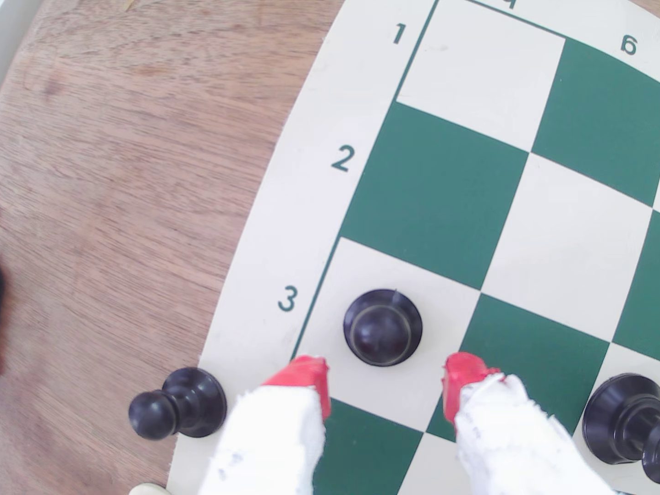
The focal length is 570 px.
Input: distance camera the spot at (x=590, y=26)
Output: The camera is 13.5 cm from the spot at (x=590, y=26).
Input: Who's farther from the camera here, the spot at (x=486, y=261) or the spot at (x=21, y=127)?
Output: The spot at (x=21, y=127), it's more distant.
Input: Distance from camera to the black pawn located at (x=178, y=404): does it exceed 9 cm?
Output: Yes
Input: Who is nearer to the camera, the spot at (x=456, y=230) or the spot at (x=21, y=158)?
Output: The nearer one is the spot at (x=456, y=230).
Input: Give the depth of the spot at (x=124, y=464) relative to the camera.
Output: Roughly 14.4 cm.
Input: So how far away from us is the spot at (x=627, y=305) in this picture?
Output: The spot at (x=627, y=305) sits about 12.8 cm away.
